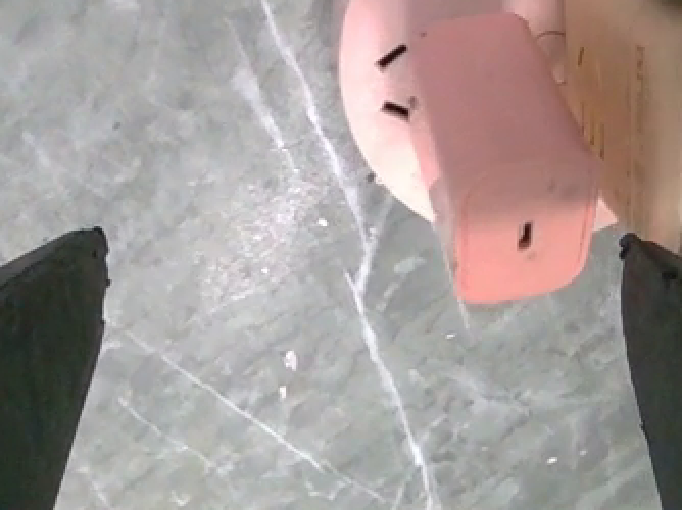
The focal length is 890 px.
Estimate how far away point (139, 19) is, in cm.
22.3
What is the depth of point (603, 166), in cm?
17.9
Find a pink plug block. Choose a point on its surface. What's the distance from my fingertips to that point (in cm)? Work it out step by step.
Where the fingertips would meet: at (361, 253), depth ≈ 14.9 cm
Pink plug block: at (505, 160), depth ≈ 15.4 cm
Ahead = object depth - fingertip depth = 15.4 - 14.9 = 0.5 cm
Right of the fingertips ≈ 2.5 cm
Down from the fingertips ≈ -1.6 cm
Straight-line distance = sqrt(ahead^2 + right^2 + down^2) = sqrt(0.5^2 + 2.5^2 + (-1.6)^2) = 3.0 cm
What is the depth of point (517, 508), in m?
0.315
